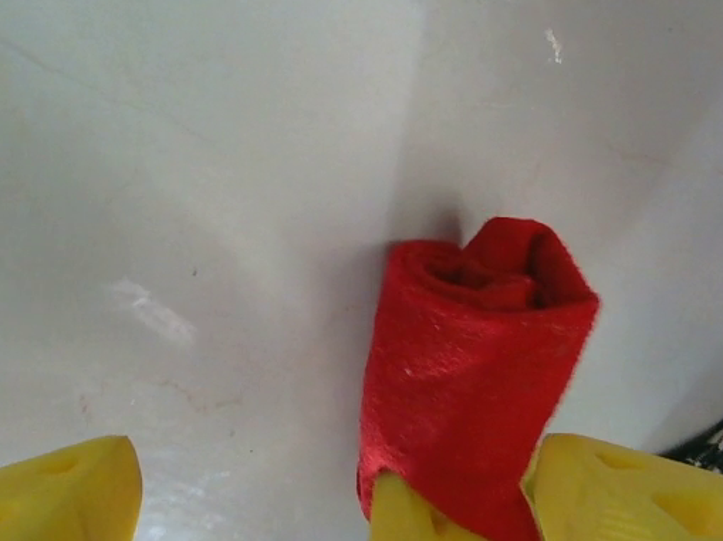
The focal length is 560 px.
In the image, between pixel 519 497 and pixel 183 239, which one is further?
pixel 519 497

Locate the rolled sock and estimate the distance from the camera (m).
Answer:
(469,386), 0.112 m

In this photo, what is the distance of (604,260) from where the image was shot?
0.161m

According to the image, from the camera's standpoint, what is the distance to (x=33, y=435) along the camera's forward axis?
119mm

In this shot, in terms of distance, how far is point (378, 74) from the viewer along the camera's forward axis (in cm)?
10.3

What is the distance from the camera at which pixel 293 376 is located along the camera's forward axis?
0.458ft

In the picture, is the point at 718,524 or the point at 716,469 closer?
the point at 718,524

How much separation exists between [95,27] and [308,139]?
40mm

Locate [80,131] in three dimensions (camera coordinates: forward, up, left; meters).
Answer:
(0.088, 0.023, 0.046)

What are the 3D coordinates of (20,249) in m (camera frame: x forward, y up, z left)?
(0.095, 0.004, 0.060)

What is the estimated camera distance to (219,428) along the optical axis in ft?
0.458

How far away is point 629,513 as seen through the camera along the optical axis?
68mm

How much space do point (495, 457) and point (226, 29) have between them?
3.93 inches

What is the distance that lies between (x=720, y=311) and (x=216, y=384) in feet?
0.582

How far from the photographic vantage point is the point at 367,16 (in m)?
0.096

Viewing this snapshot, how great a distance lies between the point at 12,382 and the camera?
0.109 m

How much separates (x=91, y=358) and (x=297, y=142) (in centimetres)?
6.2

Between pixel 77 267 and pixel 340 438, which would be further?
pixel 340 438
